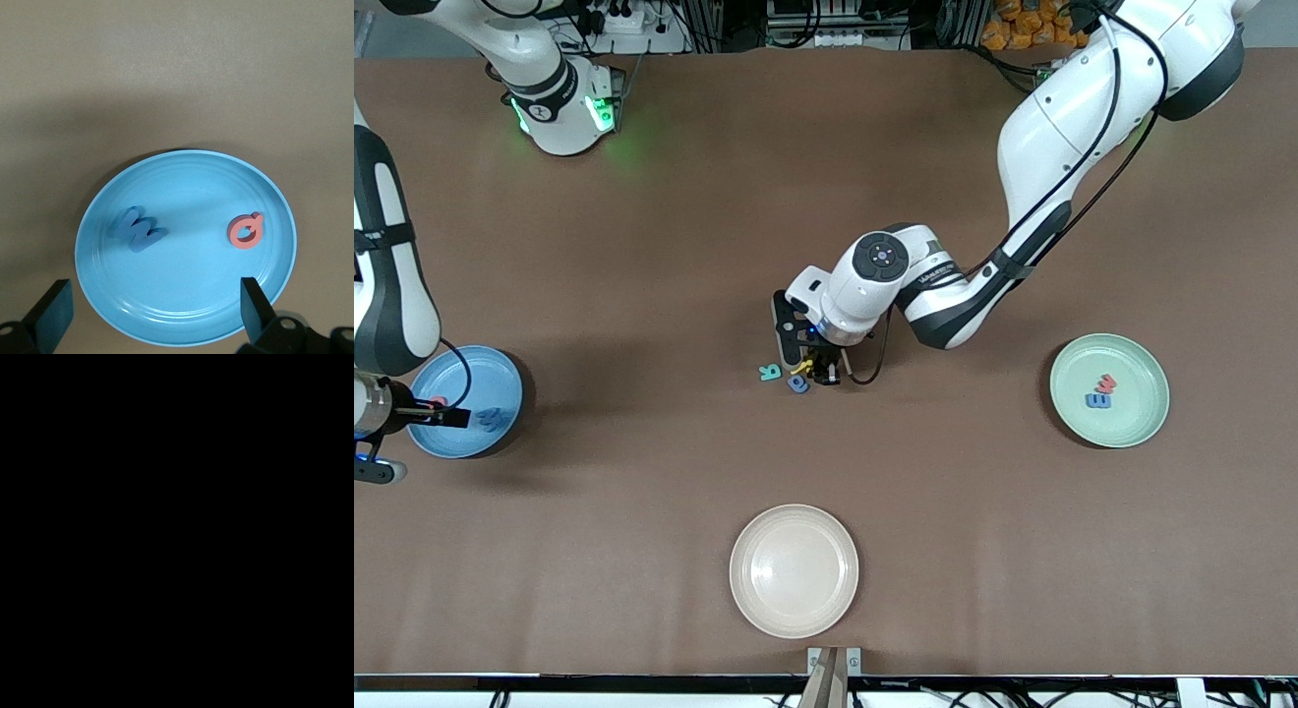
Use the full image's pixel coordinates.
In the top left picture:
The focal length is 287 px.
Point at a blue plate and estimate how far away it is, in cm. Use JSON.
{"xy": [189, 295], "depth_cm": 28.9}
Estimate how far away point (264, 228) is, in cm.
27.2
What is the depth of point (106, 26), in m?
0.218
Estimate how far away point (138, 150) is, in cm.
24.7
